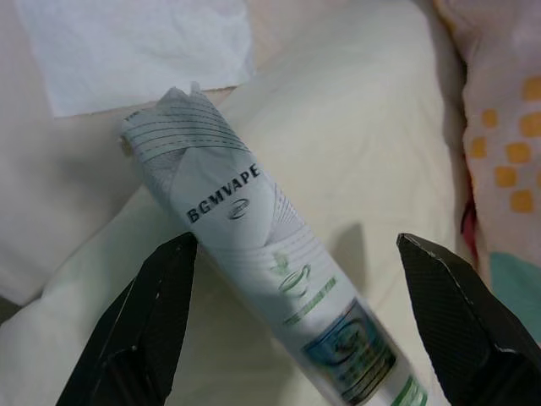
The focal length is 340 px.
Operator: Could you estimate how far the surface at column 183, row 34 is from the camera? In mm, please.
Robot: about 167 mm
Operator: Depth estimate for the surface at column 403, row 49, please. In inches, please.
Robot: about 7.1 in
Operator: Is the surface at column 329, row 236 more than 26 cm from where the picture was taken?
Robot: no
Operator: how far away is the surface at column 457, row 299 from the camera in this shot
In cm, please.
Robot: about 7.9 cm
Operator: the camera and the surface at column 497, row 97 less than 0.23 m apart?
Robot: yes
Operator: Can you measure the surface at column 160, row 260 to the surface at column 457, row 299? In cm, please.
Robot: about 7.2 cm
